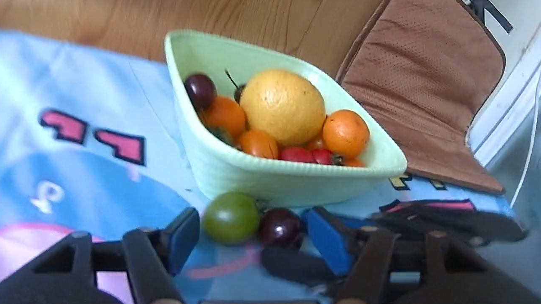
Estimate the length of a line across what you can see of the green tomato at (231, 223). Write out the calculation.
Actual size ~ 2.8 cm
Endpoints: (231, 192), (231, 244)
Apparent size = 244 - 192 = 52 px
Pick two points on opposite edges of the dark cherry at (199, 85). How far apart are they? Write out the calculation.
Actual size ~ 2.5 cm
Endpoints: (194, 73), (209, 108)
Apparent size = sqrt((209 - 194)**2 + (108 - 73)**2) = 38 px
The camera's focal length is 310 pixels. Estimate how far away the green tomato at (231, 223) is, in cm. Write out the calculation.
Distance = focal length * actual size / apparent size = 310 * 2.8 / 52 = 16.7 cm
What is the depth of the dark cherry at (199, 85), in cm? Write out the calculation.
Distance = focal length * actual size / apparent size = 310 * 2.5 / 38 = 20.4 cm
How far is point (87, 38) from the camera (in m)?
0.284
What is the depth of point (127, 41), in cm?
30.7
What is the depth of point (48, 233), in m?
0.124
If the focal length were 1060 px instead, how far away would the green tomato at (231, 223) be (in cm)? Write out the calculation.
Distance = focal length * actual size / apparent size = 1060 * 2.8 / 52 = 57.1 cm
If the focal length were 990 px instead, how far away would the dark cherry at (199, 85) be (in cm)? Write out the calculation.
Distance = focal length * actual size / apparent size = 990 * 2.5 / 38 = 65.1 cm
